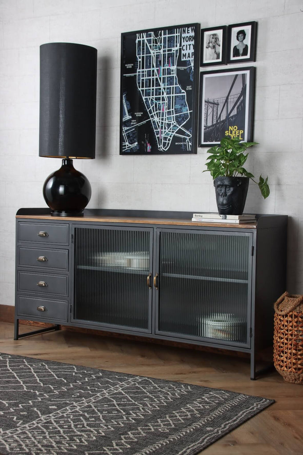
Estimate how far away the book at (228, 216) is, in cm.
293.2
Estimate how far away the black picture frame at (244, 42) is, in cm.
326.8
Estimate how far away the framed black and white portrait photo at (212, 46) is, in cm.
337.7
